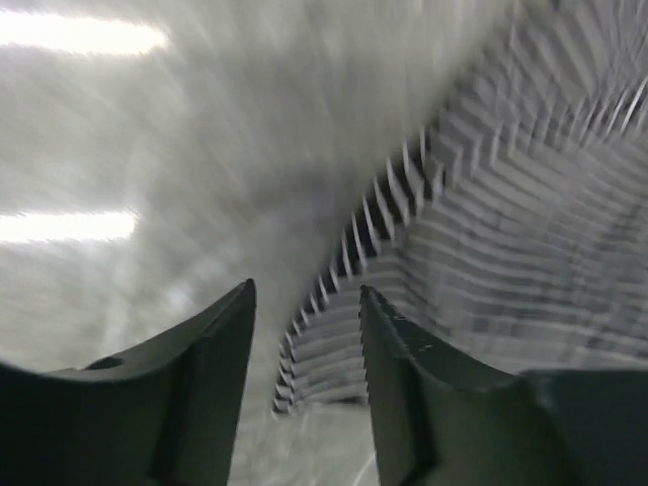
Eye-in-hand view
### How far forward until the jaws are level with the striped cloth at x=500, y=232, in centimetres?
Approximately 8.6 cm.

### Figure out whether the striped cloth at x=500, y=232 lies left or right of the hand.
Right.

